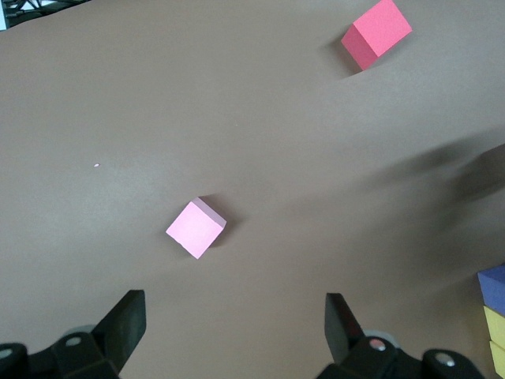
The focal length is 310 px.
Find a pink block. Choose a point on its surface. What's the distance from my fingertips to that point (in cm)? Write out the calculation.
Where the fingertips would meet: pixel (235, 308), depth ≈ 16.4 cm
Pink block: pixel (199, 225), depth ≈ 44.2 cm
Ahead = object depth - fingertip depth = 44.2 - 16.4 = 27.8 cm
Right of the fingertips ≈ -7.0 cm
Down from the fingertips ≈ -1.5 cm
Total distance = √(ahead² + right² + down²) = √(27.8² + (-7.0)² + (-1.5)²) = 28.7 cm
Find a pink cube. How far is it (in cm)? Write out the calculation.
Location: (379, 29)
Opposite edges: (361, 16), (389, 49)
Size in pixels = √((389 - 361)² + (49 - 16)²) = 43 px
Real size ≈ 6.0 cm
Distance from the camera = focal length × real size / size in pixels = 310 × 6.0 / 43 = 43.3 cm
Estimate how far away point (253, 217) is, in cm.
50.2
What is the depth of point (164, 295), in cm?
51.3
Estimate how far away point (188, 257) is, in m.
0.507
